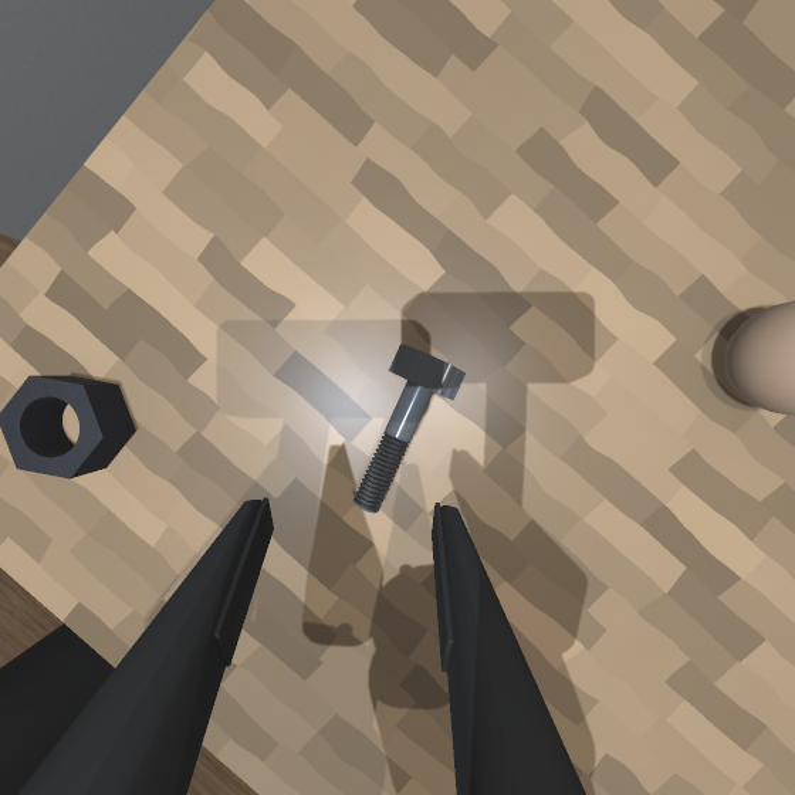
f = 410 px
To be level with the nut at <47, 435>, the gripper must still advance 6.0 centimeters.
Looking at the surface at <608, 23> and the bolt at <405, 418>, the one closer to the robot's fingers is the bolt at <405, 418>.
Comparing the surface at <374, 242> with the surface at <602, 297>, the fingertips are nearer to the surface at <374, 242>.
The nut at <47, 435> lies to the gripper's left.
